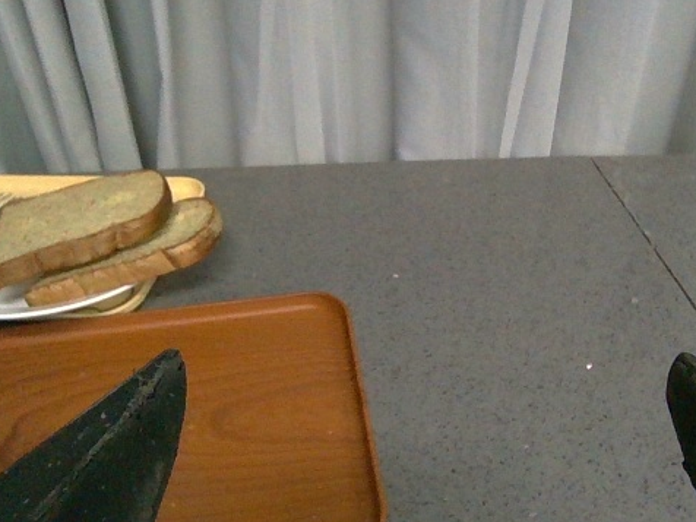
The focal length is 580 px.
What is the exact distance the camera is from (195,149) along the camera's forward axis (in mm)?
697

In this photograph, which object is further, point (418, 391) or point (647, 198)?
point (647, 198)

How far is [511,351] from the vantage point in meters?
0.431

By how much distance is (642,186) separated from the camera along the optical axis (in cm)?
62.1

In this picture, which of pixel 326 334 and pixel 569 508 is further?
pixel 326 334

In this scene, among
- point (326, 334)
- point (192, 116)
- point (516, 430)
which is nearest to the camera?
point (516, 430)

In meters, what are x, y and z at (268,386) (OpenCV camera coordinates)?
(-0.055, 0.087, 0.413)

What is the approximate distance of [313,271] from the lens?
1.712ft

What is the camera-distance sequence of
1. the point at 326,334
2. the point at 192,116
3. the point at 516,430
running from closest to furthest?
the point at 516,430 → the point at 326,334 → the point at 192,116

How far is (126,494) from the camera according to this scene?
0.271ft

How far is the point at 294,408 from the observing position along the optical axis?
0.396 metres

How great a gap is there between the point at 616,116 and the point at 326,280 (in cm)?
39.0

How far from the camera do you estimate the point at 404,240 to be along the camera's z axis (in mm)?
554

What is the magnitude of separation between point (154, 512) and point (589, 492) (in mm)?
315

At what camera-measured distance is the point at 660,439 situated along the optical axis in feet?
1.191

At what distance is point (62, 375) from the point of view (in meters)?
0.433

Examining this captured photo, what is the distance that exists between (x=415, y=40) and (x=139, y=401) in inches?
22.35

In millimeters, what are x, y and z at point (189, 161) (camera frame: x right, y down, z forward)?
(-190, -120, 704)

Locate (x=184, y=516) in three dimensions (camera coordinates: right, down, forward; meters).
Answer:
(-0.092, 0.144, 0.338)

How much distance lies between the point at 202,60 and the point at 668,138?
56.4 cm

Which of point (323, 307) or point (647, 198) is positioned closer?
point (323, 307)

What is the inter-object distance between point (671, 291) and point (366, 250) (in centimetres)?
26.7

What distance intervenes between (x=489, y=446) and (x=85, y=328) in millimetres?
319
